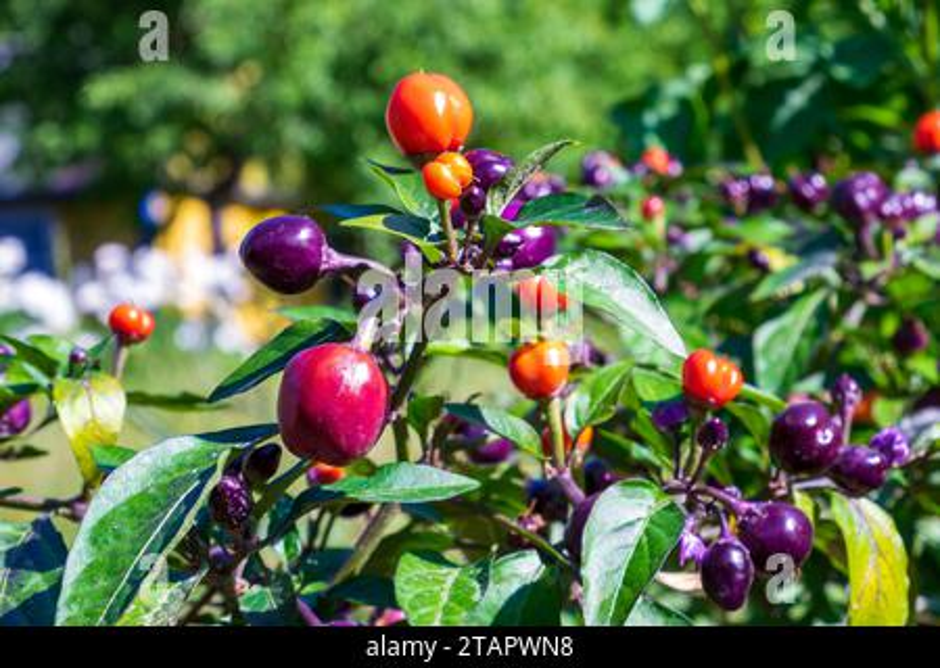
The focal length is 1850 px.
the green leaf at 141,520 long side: 2.3 in
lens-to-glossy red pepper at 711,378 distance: 16.9 in
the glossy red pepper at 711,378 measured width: 0.6 in
